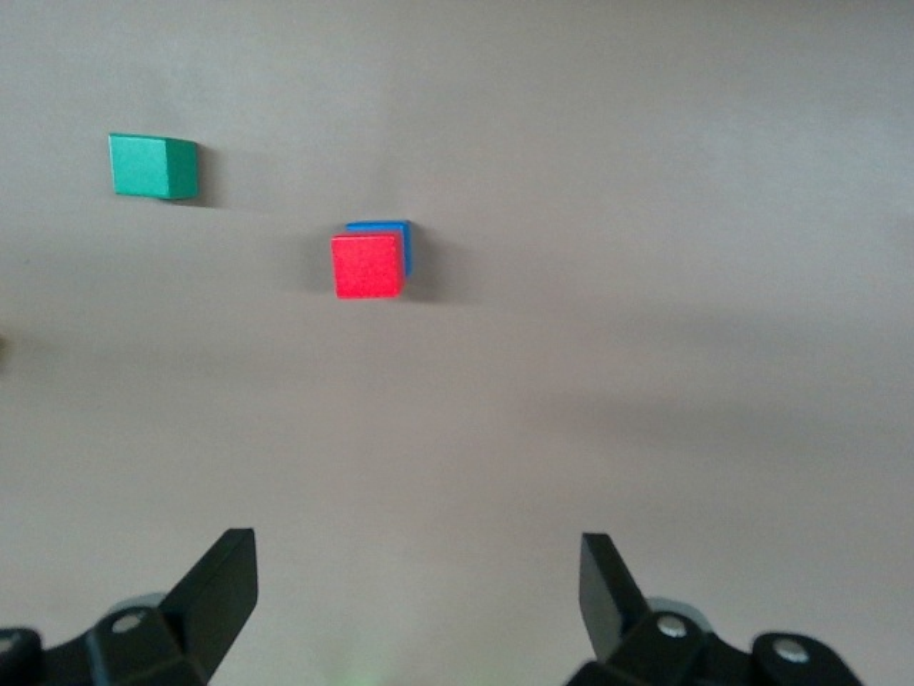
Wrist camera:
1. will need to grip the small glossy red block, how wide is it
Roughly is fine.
5 cm.
